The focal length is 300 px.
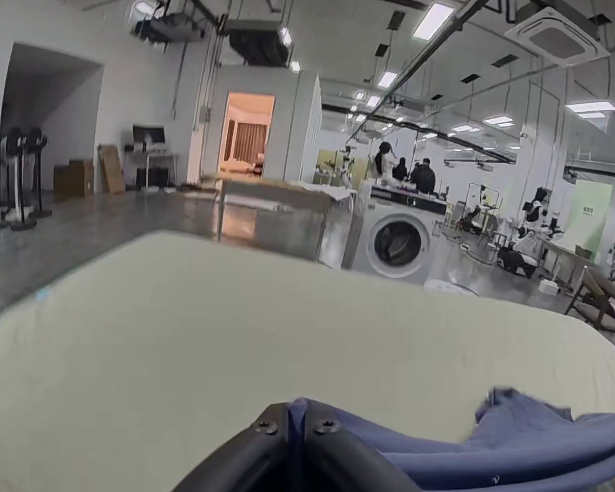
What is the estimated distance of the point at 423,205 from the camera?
198.1 cm

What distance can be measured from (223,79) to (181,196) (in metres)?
3.235

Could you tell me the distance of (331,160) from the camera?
7535mm

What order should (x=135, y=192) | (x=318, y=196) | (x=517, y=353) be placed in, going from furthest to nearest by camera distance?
(x=135, y=192)
(x=318, y=196)
(x=517, y=353)

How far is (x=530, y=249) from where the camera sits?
4.327 m

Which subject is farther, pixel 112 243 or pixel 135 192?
pixel 135 192

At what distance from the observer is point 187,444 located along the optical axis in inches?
10.72

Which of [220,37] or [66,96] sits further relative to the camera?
[220,37]

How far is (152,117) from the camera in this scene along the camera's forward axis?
5.387 meters

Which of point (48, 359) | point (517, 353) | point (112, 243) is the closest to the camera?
point (48, 359)

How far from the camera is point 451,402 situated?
430 millimetres

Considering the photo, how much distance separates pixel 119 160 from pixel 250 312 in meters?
5.462

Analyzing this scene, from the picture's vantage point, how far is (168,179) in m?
5.632

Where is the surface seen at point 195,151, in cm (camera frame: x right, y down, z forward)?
(-249.6, -219.1, 620.8)

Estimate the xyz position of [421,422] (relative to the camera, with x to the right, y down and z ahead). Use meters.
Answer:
(0.180, 0.267, 0.377)

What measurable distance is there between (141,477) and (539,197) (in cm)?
578.0

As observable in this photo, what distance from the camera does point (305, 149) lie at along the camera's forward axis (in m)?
6.706

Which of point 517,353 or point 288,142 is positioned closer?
point 517,353

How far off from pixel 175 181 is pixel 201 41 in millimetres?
3243

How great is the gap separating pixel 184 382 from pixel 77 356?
0.610 ft

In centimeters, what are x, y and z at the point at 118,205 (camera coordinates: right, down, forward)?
(-278.4, -67.2, 378.0)

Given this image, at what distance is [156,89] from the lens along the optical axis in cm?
522.2

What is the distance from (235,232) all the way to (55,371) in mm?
3146
